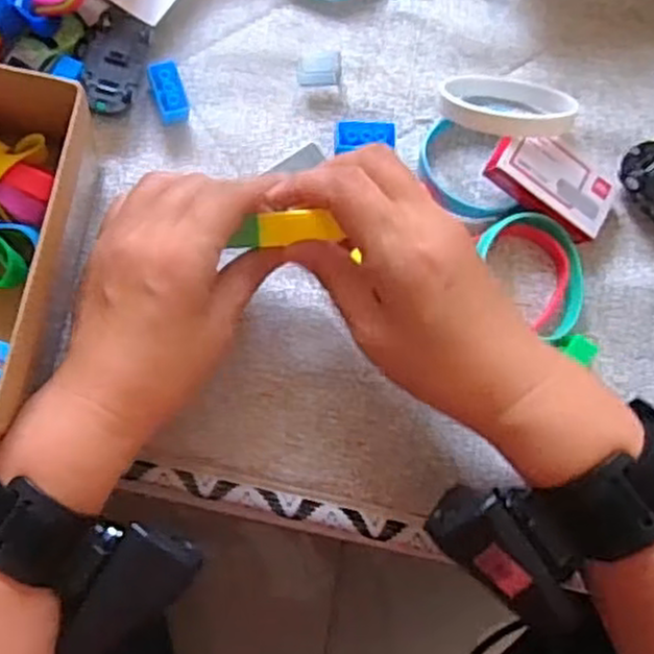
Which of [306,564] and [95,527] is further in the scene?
[306,564]

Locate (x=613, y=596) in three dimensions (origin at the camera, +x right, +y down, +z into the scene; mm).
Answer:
(118, 114, 344)

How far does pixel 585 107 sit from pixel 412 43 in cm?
10.6

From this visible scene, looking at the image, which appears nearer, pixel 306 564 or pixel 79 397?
pixel 79 397

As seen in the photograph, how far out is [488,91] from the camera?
465 millimetres

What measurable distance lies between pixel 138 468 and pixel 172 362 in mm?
90

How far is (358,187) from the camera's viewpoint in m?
0.320

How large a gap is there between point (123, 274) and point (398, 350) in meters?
0.121

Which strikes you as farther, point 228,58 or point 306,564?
point 306,564

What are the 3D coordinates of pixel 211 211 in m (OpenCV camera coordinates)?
(-0.052, -0.051, 0.333)

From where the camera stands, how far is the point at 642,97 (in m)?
0.478

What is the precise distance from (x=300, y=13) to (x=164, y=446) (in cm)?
26.5

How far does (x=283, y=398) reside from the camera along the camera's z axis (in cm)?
40.2

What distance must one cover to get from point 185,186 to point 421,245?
0.364ft

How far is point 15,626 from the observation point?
11.70 inches

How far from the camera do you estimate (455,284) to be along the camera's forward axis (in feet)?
1.054

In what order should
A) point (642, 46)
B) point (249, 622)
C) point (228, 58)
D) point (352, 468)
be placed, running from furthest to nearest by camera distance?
point (249, 622) → point (642, 46) → point (228, 58) → point (352, 468)

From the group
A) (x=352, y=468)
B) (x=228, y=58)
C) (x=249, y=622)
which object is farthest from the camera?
(x=249, y=622)

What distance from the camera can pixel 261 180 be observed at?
0.341m

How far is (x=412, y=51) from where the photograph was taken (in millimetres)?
464

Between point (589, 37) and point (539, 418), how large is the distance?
274mm

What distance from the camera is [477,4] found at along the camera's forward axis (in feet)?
1.568

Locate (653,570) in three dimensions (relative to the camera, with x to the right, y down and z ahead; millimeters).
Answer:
(126, 96, 326)
